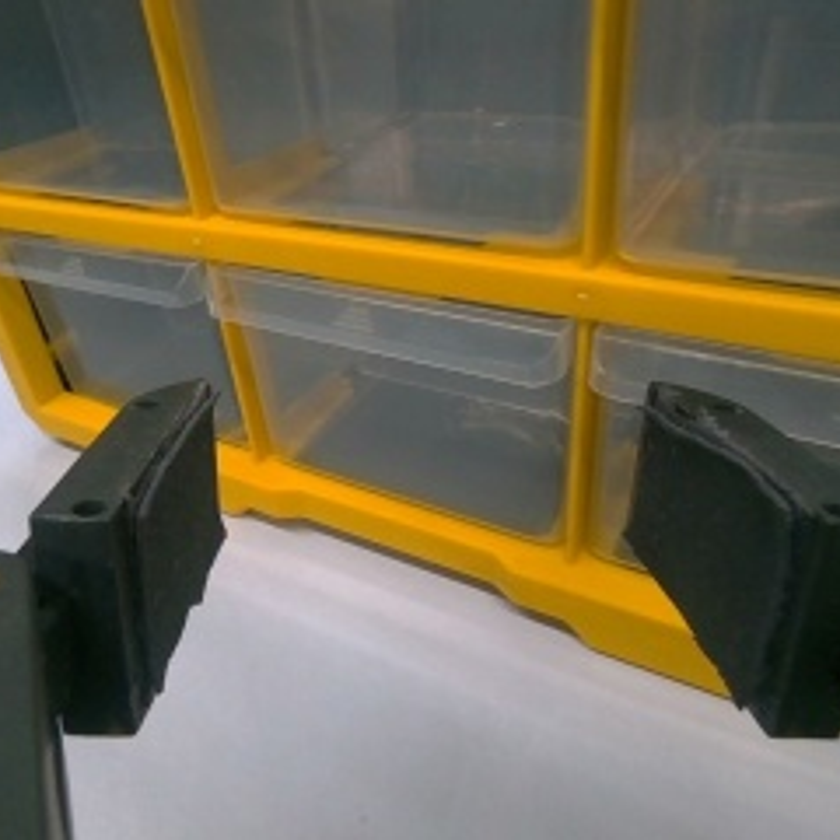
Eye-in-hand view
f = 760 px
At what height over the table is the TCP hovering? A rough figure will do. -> 129 millimetres.
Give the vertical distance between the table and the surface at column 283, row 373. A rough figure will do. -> 68 millimetres.
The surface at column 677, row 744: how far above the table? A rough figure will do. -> 0 millimetres.
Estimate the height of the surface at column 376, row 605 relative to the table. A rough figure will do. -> 0 millimetres.
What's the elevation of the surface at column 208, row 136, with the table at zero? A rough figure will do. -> 144 millimetres.
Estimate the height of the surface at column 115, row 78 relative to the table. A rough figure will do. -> 159 millimetres.
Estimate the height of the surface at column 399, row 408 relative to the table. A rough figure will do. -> 65 millimetres.
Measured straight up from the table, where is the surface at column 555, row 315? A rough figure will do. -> 107 millimetres.
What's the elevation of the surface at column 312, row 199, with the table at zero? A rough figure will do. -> 128 millimetres.
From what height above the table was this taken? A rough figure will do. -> 200 millimetres.
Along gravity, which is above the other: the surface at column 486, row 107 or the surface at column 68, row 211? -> The surface at column 486, row 107.
